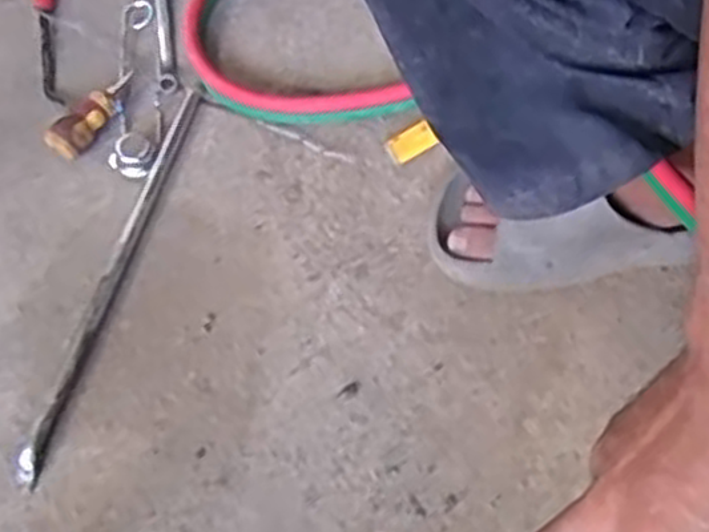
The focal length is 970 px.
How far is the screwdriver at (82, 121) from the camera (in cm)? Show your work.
Edges: (45, 142), (131, 75)
Physical size across the view ≈ 9.1 cm
Apparent size = √((131 - 45)² + (142 - 75)²) = 109 px
Depth = focal length · physical size / apparent size = 970 · 9.1 / 109 = 81.0 cm
